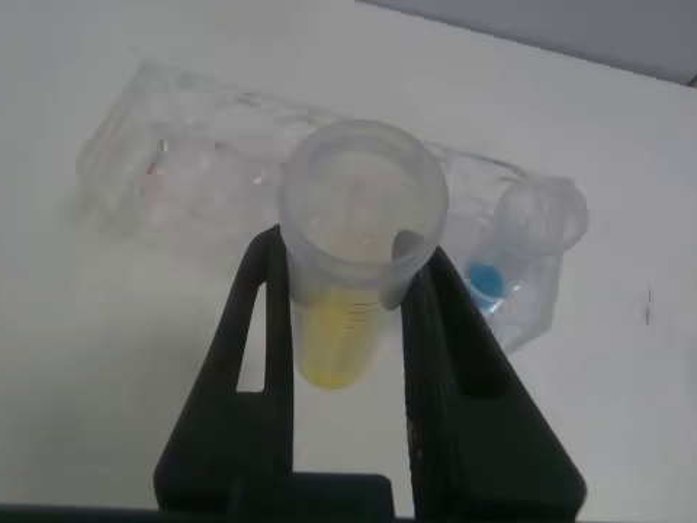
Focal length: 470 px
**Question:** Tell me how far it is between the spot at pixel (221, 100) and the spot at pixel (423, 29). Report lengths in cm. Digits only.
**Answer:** 17.3

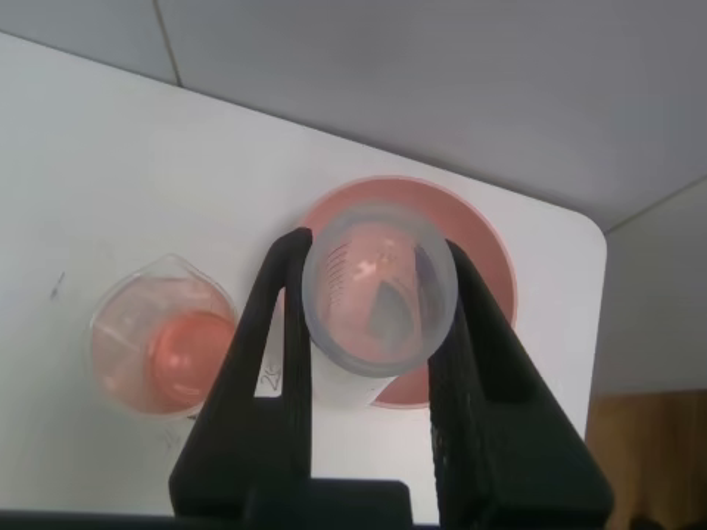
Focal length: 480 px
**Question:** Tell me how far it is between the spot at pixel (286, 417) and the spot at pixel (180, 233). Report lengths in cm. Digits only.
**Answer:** 31.4

